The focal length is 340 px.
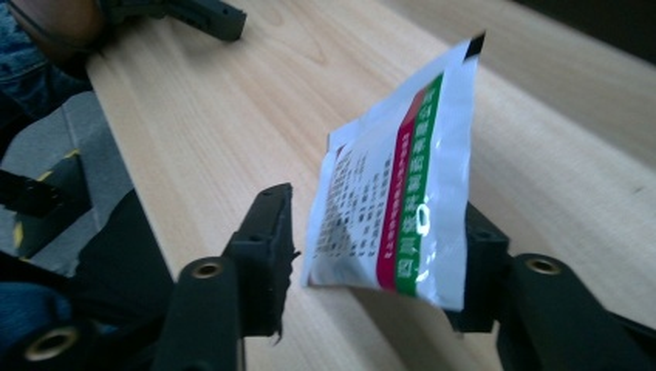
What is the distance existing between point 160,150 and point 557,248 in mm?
198

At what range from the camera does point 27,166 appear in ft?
4.676

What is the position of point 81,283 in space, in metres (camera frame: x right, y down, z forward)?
(-0.197, 0.079, 0.267)

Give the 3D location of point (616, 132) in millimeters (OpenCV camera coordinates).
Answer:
(103, -19, 118)

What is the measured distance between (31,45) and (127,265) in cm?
16.4

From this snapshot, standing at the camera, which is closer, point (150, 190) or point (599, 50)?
point (599, 50)

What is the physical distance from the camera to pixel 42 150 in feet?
4.691

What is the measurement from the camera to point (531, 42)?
0.468 ft

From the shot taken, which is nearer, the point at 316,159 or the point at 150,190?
the point at 316,159

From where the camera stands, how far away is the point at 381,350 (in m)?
0.118

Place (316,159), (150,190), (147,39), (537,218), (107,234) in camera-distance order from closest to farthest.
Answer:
1. (537,218)
2. (316,159)
3. (150,190)
4. (147,39)
5. (107,234)

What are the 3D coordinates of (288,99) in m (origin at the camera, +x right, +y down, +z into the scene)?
(-0.021, -0.045, 0.178)

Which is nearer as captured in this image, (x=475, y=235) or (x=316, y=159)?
(x=475, y=235)

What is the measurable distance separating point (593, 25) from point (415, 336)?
0.464 ft

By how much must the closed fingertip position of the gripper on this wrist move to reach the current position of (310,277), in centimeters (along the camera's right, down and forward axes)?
(-1.6, 3.0, 2.0)

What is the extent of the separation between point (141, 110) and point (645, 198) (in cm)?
25.3

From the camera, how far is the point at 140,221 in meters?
0.275

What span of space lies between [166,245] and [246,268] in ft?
0.377

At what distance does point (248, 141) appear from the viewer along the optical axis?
0.176m

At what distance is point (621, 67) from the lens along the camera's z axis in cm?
12.6

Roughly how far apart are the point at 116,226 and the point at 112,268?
41 mm

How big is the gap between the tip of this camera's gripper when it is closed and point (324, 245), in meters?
0.022

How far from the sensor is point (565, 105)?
12.8 centimetres

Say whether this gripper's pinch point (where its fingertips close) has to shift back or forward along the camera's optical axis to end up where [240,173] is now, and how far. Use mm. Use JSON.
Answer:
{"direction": "forward", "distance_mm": 57}

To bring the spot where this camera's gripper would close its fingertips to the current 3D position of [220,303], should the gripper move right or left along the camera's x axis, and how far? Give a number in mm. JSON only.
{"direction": "left", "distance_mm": 27}

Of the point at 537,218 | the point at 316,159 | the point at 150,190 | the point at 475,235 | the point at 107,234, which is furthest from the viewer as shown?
the point at 107,234

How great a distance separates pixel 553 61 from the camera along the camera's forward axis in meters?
0.136
